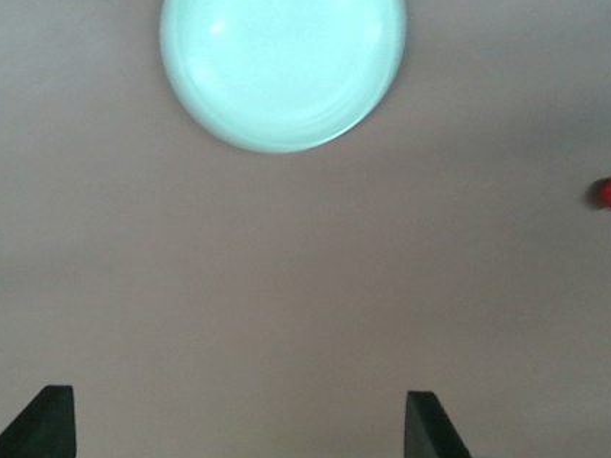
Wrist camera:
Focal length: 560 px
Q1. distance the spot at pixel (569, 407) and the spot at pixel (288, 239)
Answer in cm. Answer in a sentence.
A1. A straight line from the spot at pixel (569, 407) to the spot at pixel (288, 239) would be 38.0 centimeters long.

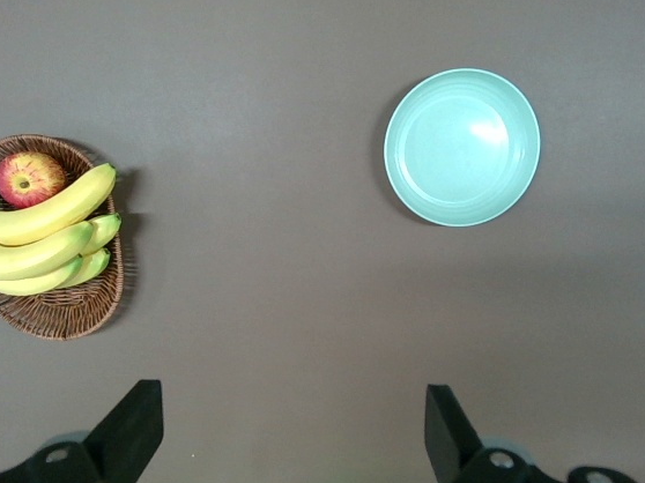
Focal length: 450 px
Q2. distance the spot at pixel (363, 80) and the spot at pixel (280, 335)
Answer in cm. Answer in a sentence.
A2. A straight line from the spot at pixel (363, 80) to the spot at pixel (280, 335) would be 37.1 centimeters long.

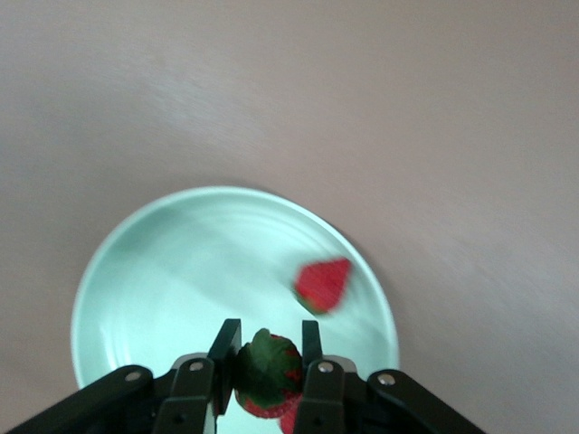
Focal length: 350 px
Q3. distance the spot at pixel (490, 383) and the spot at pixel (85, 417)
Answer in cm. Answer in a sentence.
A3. A straight line from the spot at pixel (490, 383) to the spot at pixel (85, 417) would be 22.6 centimeters long.

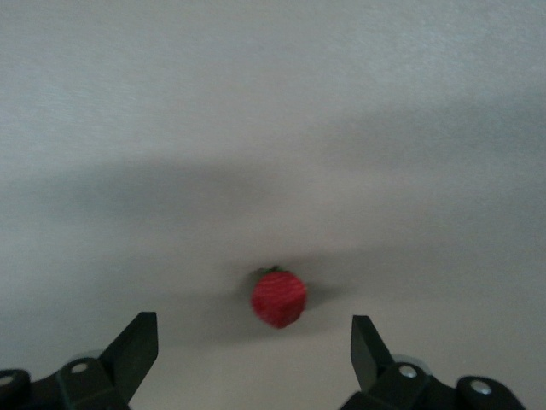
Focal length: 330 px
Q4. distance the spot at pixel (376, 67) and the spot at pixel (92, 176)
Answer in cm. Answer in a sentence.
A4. A straight line from the spot at pixel (376, 67) to the spot at pixel (92, 176) would be 16.4 centimeters long.

